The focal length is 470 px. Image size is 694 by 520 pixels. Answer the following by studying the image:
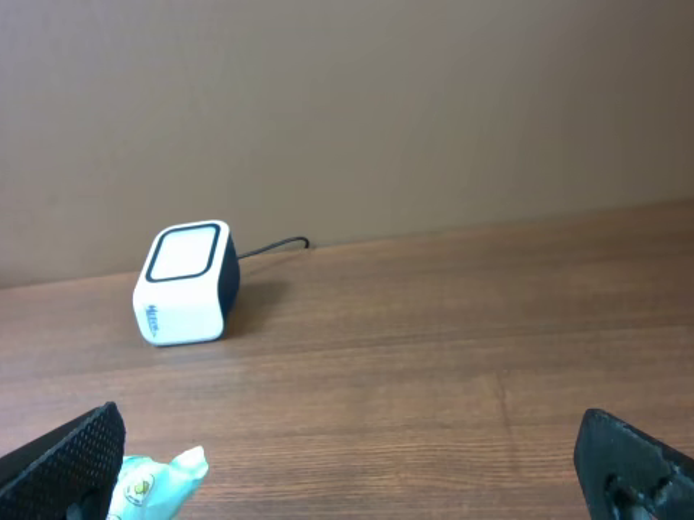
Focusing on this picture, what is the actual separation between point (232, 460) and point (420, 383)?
5.93 inches

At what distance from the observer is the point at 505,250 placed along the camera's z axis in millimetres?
542

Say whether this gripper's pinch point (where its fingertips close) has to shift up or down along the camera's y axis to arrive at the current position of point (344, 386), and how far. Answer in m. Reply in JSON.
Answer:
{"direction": "down", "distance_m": 0.068}

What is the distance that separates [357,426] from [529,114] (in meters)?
0.416

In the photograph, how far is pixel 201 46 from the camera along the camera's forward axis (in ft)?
1.771

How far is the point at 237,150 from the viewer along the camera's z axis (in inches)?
23.32

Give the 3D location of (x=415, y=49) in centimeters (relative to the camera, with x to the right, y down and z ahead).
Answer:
(7.8, -23.8, 52.7)

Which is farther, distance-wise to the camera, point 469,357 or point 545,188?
point 545,188

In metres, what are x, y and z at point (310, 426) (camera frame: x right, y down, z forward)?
(-0.027, 0.124, 0.348)

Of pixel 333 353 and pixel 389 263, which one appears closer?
pixel 333 353

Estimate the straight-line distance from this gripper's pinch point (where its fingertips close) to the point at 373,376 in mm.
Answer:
298

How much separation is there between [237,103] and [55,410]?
37.9cm

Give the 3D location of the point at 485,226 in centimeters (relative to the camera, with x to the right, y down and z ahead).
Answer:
(18.1, -4.4, 61.1)

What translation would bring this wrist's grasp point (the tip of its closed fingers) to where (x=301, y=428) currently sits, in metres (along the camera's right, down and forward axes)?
(-0.034, 0.090, 0.253)

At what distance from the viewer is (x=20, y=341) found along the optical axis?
1.770 feet

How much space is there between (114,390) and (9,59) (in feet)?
1.411

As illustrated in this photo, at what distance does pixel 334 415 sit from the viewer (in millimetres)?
354

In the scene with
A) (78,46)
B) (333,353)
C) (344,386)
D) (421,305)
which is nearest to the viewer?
(344,386)

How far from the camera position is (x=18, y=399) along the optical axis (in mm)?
441

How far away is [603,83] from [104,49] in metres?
0.580

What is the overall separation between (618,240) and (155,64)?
0.570 metres

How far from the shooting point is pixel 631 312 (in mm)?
403

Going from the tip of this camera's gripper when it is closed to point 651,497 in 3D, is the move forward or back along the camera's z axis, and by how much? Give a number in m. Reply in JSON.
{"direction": "back", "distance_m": 0.023}

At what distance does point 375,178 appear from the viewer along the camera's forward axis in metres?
0.597

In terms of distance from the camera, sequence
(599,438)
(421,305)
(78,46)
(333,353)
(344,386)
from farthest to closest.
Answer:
(78,46)
(421,305)
(333,353)
(344,386)
(599,438)

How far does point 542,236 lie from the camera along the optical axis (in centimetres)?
55.9

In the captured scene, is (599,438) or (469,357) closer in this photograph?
(599,438)
